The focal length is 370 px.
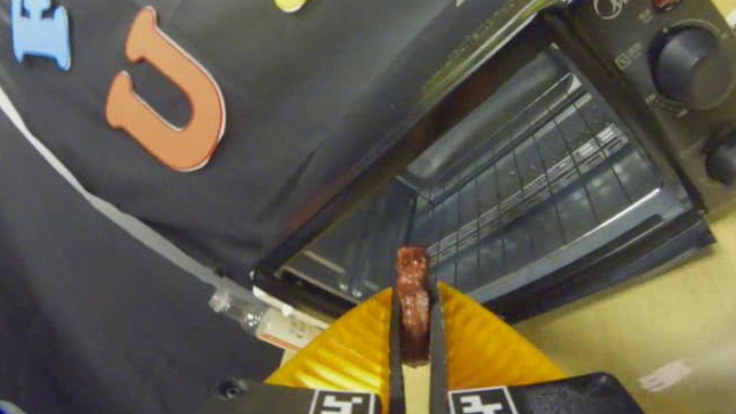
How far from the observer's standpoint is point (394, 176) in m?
0.179

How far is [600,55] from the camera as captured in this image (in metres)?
0.108

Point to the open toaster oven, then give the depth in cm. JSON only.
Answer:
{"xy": [523, 163], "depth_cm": 31.5}

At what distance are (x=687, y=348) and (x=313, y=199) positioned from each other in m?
0.266

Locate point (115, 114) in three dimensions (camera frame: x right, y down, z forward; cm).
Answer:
(-56.3, -19.3, 63.8)

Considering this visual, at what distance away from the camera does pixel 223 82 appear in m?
0.556

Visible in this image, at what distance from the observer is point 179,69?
553 millimetres

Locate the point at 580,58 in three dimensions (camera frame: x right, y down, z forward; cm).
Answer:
(8.3, -6.4, 11.5)

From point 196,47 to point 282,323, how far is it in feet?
1.707

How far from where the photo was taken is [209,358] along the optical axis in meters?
0.768

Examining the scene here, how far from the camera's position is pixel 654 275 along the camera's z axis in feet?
0.629

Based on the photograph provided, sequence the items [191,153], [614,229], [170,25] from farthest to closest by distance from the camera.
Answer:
[191,153]
[170,25]
[614,229]

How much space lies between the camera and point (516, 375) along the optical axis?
7.9cm

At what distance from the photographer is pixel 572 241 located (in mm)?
234

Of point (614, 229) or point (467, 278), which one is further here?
point (467, 278)

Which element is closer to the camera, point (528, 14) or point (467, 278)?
point (528, 14)

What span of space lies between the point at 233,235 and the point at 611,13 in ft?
2.637

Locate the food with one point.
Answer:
[413, 300]

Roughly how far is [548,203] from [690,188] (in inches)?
5.05
